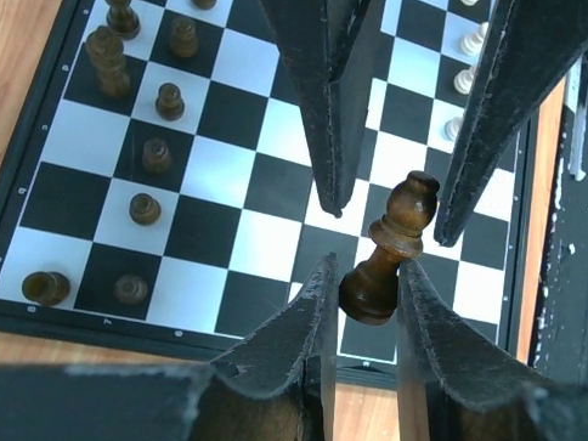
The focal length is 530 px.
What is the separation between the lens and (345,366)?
0.310 metres

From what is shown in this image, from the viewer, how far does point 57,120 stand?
0.983 ft

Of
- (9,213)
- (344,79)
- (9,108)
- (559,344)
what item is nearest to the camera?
(344,79)

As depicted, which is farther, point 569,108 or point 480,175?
point 569,108

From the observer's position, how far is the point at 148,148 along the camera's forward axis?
28.2 cm

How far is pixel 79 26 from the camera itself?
31.0 cm

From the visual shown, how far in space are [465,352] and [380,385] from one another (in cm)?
24.4

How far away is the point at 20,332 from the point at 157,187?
96mm

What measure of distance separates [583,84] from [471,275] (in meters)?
0.213

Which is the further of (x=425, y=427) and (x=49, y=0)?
(x=49, y=0)

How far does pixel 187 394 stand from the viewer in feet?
0.116

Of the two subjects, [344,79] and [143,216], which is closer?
[344,79]

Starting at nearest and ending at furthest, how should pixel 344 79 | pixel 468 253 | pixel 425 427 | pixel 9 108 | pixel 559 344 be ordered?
pixel 425 427
pixel 344 79
pixel 9 108
pixel 468 253
pixel 559 344

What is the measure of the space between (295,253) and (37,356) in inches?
5.71

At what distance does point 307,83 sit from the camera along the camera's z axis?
0.342 feet

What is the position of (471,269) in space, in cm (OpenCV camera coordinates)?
(11.8, 3.3, 33.7)

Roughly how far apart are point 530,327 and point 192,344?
0.773 ft

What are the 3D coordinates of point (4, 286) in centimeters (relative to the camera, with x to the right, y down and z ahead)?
(-14.0, 3.2, 28.2)

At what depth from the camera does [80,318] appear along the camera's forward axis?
0.286m

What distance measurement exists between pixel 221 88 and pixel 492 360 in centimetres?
27.3

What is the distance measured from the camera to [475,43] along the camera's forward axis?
0.353 m

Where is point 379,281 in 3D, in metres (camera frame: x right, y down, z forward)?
(0.022, 0.016, 0.135)

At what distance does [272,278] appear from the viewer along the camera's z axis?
30.9 cm
